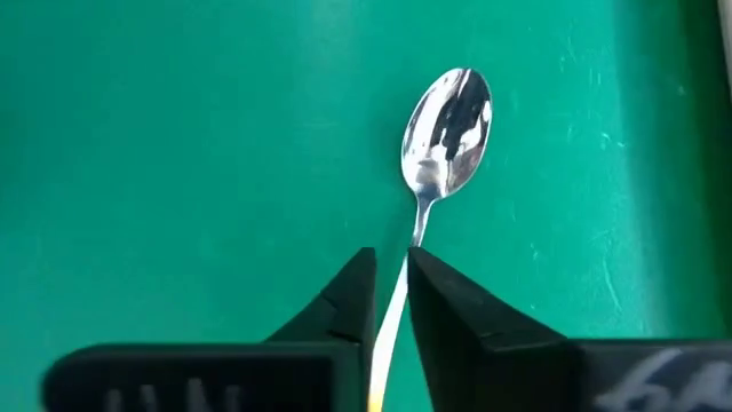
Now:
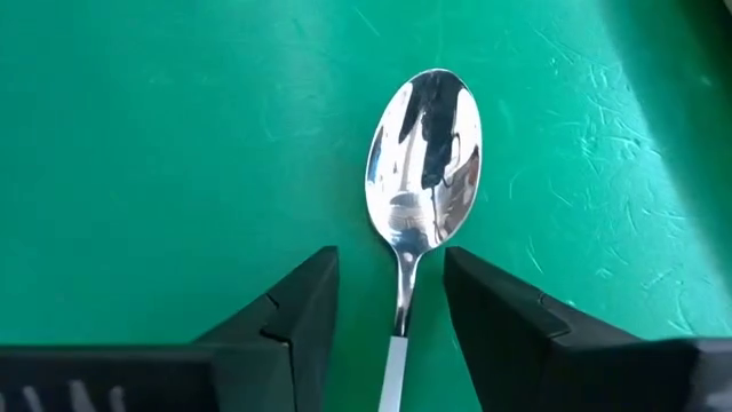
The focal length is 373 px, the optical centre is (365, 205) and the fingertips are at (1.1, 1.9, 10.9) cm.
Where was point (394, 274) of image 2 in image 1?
[414, 213]
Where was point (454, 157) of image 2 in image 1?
[465, 142]
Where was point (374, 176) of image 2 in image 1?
[408, 149]
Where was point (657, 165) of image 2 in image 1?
[622, 156]
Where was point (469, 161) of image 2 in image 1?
[475, 148]
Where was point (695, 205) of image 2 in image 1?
[643, 190]
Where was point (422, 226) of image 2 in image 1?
[438, 181]
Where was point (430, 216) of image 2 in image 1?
[444, 176]
